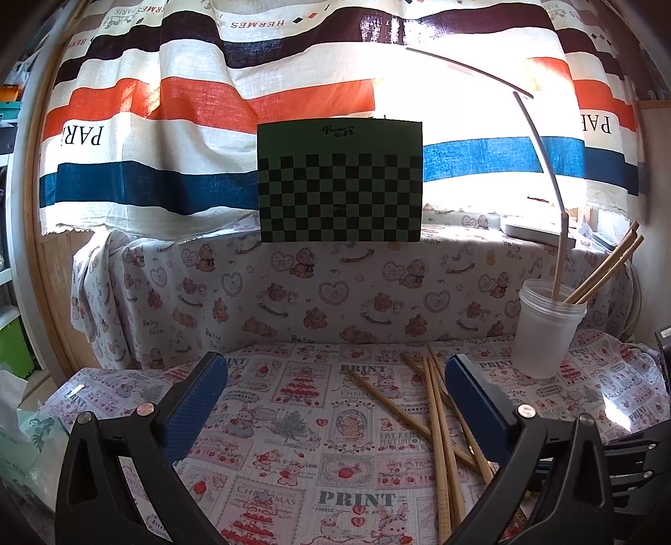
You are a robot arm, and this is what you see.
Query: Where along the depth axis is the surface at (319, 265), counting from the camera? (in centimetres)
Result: approx. 30.2cm
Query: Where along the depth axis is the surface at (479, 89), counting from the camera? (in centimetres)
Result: approx. 29.1cm
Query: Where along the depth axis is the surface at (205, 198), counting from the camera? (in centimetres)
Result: approx. 31.4cm
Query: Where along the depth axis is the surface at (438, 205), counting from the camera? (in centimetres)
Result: approx. 38.4cm
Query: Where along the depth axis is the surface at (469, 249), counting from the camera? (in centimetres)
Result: approx. 28.7cm
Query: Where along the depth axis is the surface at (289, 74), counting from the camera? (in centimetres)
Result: approx. 25.8cm
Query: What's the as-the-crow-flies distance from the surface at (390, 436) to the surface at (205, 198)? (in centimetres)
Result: approx. 35.9cm
